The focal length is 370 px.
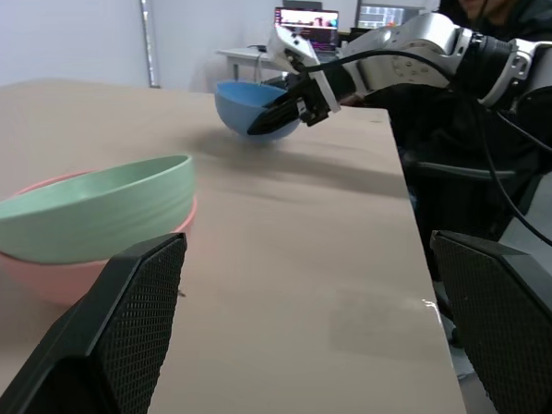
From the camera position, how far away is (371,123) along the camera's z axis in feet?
2.247

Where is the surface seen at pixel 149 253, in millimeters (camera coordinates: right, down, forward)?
(-28, 10, 80)

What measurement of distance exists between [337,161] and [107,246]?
0.345 meters

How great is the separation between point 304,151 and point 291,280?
26.6 cm

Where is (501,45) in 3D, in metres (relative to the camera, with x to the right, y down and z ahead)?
(0.221, -0.158, 0.354)

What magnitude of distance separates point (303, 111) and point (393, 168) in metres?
0.145

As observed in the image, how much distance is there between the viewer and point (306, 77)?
427 millimetres

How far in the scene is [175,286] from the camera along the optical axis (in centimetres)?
9.4

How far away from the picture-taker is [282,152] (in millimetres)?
500

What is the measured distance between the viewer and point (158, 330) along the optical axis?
0.079m

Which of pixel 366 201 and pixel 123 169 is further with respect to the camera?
pixel 366 201

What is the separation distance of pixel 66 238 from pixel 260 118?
1.085 feet

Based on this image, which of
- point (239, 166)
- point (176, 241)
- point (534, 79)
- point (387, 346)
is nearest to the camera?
point (176, 241)

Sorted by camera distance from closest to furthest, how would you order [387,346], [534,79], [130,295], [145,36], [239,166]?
[130,295]
[387,346]
[534,79]
[239,166]
[145,36]

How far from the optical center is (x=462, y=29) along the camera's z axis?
1.188ft

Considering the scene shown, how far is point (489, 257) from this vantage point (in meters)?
0.076

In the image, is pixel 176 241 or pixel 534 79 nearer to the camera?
pixel 176 241

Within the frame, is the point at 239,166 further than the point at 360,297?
Yes

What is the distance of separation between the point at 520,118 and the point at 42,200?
441mm

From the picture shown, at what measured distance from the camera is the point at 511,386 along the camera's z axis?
67mm

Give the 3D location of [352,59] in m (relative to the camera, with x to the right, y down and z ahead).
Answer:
(0.084, -0.162, 0.400)

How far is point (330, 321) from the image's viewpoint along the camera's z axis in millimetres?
250

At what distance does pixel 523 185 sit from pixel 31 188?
0.994 meters
